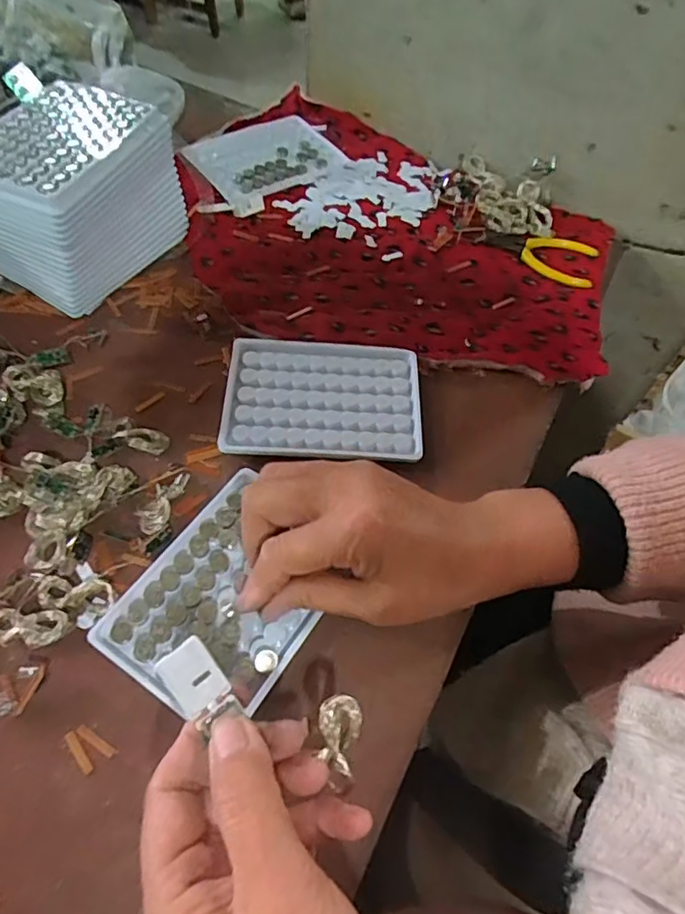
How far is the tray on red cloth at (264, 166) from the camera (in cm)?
53.4
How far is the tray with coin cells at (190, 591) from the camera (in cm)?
31.5
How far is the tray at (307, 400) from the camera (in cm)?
39.2
